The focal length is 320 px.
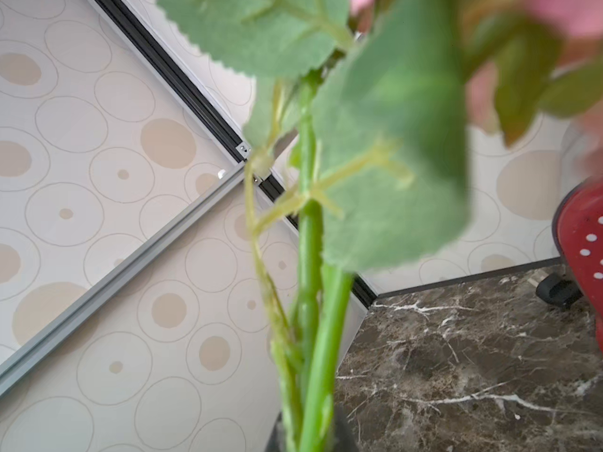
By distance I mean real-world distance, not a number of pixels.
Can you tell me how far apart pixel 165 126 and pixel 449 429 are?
69.3 centimetres

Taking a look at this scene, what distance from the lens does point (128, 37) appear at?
2.216ft

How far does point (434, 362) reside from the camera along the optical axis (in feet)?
1.54

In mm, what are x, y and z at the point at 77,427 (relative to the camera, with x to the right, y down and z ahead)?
(-331, 279, 464)

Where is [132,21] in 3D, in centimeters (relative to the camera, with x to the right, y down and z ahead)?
(-34.3, -38.5, 67.9)

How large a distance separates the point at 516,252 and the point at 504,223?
58mm

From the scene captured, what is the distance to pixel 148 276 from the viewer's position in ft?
1.88

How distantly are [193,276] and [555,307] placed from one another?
580mm

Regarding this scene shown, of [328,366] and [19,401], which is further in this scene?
[19,401]

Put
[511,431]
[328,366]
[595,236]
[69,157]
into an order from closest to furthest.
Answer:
[328,366]
[595,236]
[511,431]
[69,157]

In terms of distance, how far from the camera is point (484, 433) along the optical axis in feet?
1.11

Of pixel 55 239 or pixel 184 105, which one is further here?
pixel 184 105

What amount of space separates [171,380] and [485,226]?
1.933 ft

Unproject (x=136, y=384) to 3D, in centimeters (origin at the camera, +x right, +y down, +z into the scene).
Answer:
(-27.1, 24.5, 51.7)

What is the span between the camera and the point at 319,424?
64 mm

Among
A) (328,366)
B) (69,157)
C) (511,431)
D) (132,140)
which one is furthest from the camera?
(132,140)

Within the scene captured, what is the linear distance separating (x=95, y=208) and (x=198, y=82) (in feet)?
1.05

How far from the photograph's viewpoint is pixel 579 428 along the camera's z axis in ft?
0.92

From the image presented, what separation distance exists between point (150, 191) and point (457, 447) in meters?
0.62

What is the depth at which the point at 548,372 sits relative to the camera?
1.110 feet

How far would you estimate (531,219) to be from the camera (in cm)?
47.0

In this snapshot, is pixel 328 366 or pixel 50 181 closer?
pixel 328 366

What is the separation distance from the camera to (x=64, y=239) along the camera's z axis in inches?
20.72
